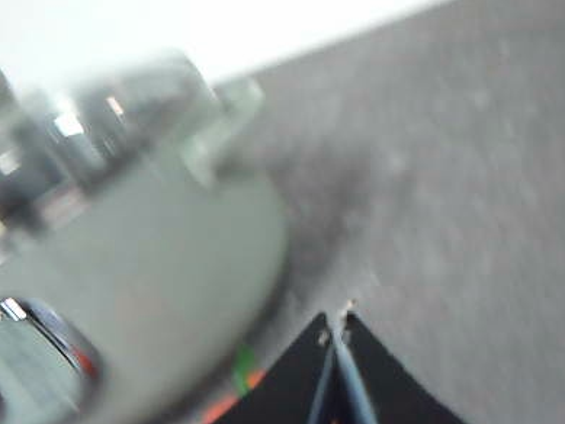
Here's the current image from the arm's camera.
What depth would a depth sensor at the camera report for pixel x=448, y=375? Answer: The depth is 30.4 centimetres.
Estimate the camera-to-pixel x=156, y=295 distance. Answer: That's 33.5 centimetres.
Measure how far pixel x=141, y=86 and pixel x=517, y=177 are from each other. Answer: Close to 26.1 centimetres.
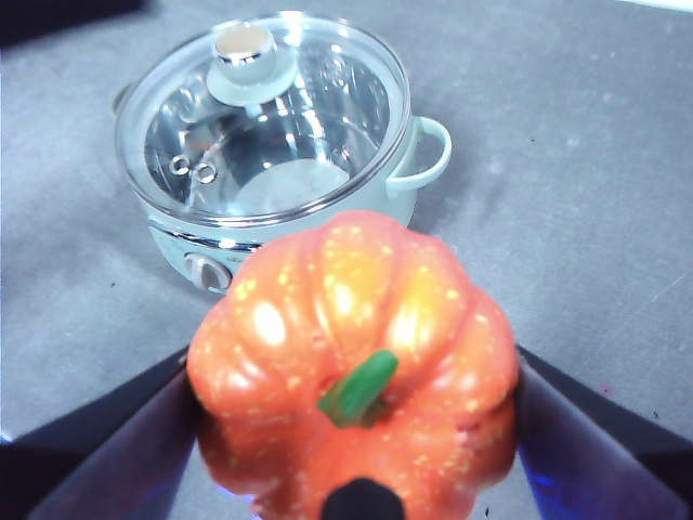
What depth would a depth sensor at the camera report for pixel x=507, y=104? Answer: The depth is 57.4 centimetres.
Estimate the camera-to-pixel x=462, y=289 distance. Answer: That's 10.2 centimetres.
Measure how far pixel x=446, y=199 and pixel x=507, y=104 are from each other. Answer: Close to 16.0 centimetres.
